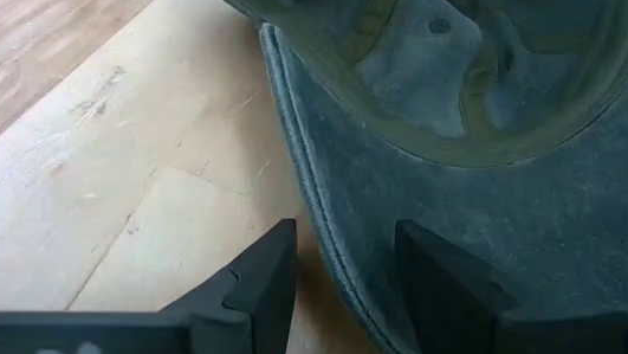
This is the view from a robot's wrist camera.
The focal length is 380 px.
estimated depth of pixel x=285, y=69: 119 mm.
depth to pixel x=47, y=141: 109 mm.
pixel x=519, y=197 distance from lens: 132 mm.
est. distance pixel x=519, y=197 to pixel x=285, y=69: 90 mm.
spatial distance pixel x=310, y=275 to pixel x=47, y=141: 85 mm.
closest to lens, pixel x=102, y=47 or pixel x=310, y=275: Pixel x=310, y=275.
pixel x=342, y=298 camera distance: 103 mm.
